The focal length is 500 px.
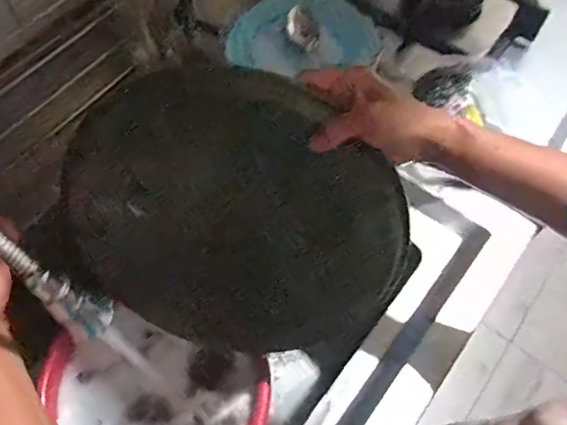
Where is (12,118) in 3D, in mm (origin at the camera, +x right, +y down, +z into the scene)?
(-305, -106, 546)

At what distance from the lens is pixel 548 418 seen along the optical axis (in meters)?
0.30

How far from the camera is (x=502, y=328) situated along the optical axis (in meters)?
1.41

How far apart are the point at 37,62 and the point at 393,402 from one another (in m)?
0.53

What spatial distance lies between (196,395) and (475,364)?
3.335 feet

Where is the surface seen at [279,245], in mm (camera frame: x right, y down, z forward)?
(-6, 42, 644)

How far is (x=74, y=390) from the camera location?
0.64 m

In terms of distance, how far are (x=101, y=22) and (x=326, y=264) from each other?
1.302 ft

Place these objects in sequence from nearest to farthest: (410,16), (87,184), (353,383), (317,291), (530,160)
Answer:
(530,160)
(353,383)
(87,184)
(317,291)
(410,16)

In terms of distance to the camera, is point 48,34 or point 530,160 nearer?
point 530,160

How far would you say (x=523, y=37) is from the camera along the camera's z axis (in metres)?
0.75

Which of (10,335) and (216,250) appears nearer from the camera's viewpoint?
(10,335)

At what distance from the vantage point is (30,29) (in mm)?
523

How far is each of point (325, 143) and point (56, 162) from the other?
34.6 cm

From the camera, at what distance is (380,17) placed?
2.442 feet

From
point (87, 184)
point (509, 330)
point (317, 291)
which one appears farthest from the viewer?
point (509, 330)

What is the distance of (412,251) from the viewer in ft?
2.00

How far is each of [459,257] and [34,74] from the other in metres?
0.52

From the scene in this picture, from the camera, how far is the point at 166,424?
63.2 centimetres

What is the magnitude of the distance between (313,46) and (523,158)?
0.39 meters

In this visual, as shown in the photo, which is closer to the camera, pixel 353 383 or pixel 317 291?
pixel 353 383

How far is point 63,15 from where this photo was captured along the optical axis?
21.22 inches

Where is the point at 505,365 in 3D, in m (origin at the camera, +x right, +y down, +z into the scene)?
(0.537, 0.371, 1.269)
